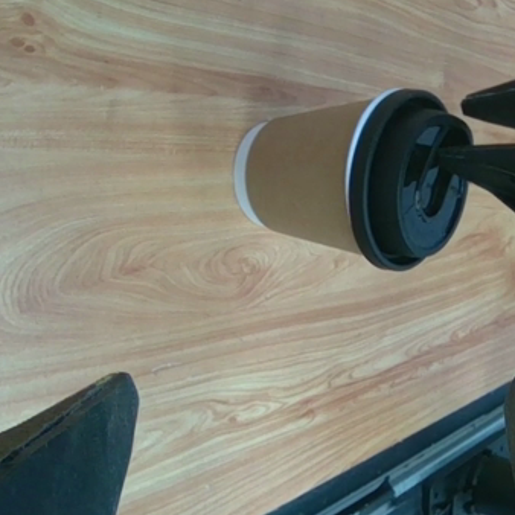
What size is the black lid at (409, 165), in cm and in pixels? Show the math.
Actual span ≈ 8.7 cm
Opposite edges: (400, 270), (417, 90)
Apparent span = √((417 - 400)² + (270 - 90)²) = 181 px
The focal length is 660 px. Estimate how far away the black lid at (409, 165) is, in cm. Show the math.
Depth = focal length · actual span / apparent span = 660 · 8.7 / 181 = 31.7 cm
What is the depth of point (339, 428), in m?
0.487
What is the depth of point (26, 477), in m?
0.094
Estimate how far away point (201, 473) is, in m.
0.383
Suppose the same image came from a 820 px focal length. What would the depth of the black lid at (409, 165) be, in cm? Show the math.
Depth = focal length · actual span / apparent span = 820 · 8.7 / 181 = 39.4 cm
